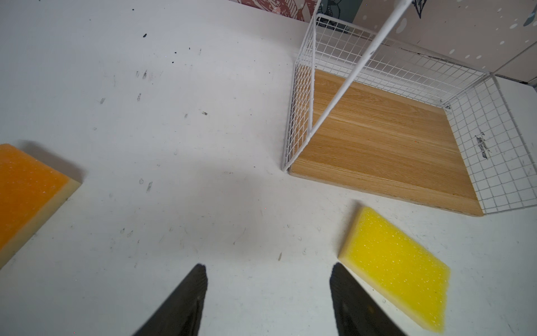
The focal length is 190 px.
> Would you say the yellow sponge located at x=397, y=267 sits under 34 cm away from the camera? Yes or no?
Yes.
